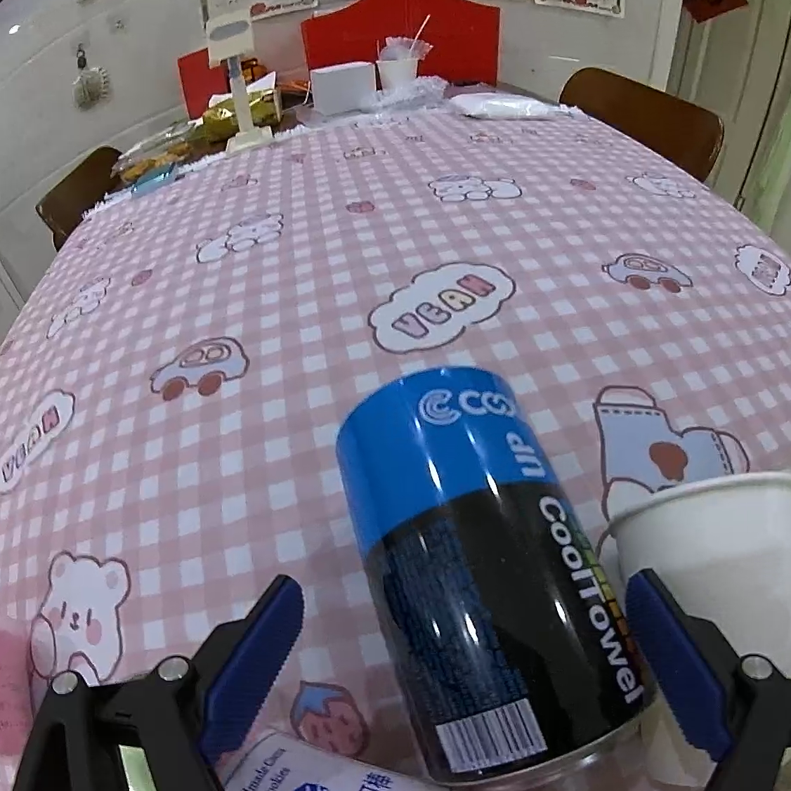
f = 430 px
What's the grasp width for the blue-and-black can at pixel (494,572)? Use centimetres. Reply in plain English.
The blue-and-black can at pixel (494,572) measures 5.7 cm across.
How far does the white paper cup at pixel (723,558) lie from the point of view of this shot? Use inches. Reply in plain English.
From the viewpoint of this photo, the white paper cup at pixel (723,558) is 3.8 in away.
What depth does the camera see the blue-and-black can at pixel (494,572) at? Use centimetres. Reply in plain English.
The estimated depth of the blue-and-black can at pixel (494,572) from the camera is 9.4 cm.
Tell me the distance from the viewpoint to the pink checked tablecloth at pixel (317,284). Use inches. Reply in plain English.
The z-distance from the camera to the pink checked tablecloth at pixel (317,284) is 9.8 in.
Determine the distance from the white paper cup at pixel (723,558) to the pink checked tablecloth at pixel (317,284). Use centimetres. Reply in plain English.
Measured point to point, the white paper cup at pixel (723,558) and the pink checked tablecloth at pixel (317,284) are 25.8 cm apart.
